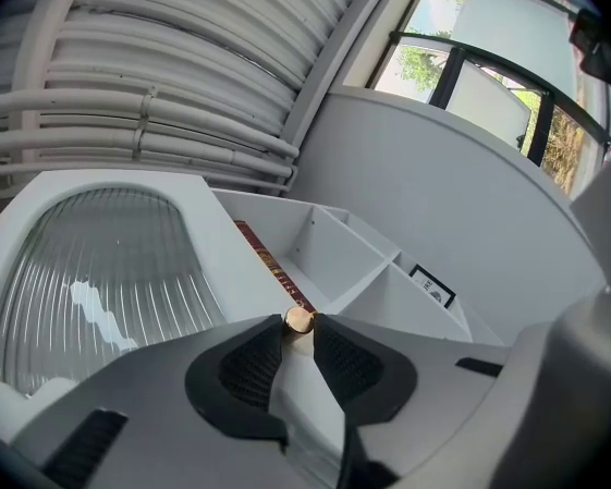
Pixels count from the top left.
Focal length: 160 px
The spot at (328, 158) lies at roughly 1166 millimetres from the camera.
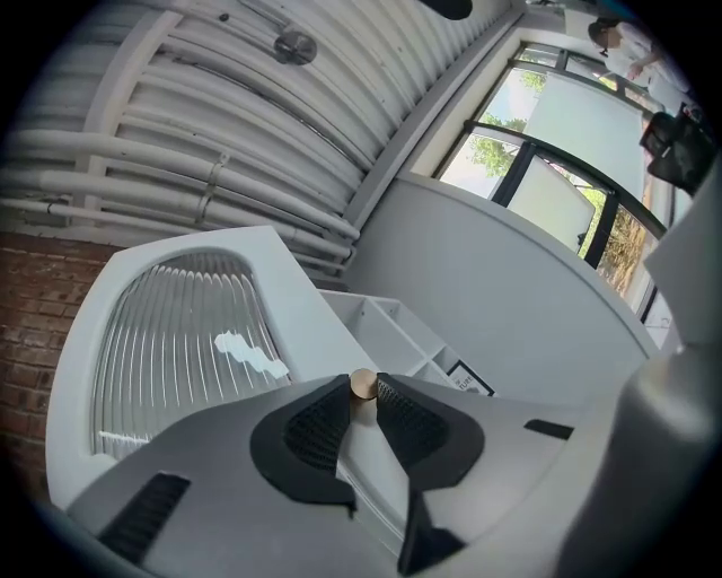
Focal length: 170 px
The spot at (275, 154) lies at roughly 894 millimetres from the camera.
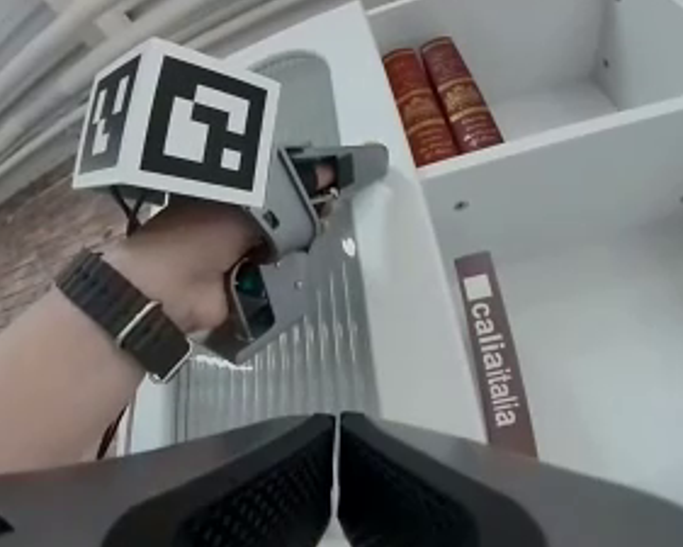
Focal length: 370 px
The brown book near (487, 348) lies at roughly 269 millimetres from the camera.
